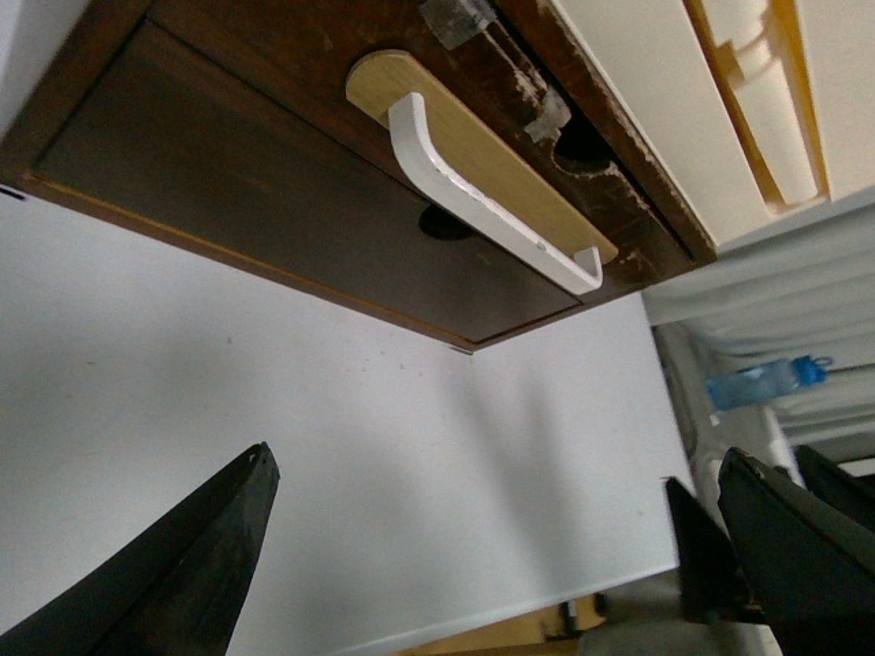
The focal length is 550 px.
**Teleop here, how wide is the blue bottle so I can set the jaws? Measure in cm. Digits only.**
6.2

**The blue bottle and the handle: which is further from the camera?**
blue bottle

